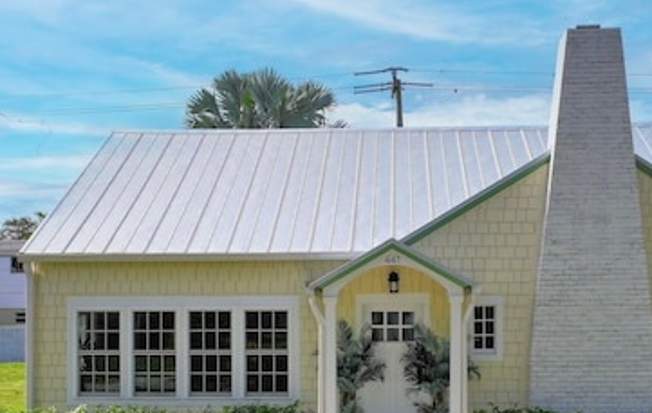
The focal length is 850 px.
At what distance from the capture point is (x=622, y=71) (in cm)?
1225

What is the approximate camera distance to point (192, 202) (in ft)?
46.0

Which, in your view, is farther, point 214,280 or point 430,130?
point 430,130

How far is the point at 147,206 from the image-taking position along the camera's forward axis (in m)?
14.0

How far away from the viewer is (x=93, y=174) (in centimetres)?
1500

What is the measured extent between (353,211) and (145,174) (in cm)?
391

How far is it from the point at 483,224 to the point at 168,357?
17.0 ft

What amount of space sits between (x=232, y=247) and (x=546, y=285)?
15.3 ft

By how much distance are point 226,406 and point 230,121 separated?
1428cm

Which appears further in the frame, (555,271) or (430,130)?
(430,130)

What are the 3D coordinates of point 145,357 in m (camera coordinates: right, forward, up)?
(-2.74, 12.98, -2.31)

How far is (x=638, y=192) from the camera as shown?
1218 centimetres

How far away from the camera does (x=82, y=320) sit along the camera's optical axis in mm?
13126

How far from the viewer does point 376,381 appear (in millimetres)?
12606

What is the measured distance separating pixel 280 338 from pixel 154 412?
83.3 inches

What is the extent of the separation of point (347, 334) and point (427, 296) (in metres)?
1.33

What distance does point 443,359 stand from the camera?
40.4ft

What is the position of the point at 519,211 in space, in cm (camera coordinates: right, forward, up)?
(292, 1265, -8)

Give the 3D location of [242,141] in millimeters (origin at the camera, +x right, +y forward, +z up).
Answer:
(-1543, 15951, 1213)

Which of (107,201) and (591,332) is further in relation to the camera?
(107,201)

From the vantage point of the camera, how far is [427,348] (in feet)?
40.5
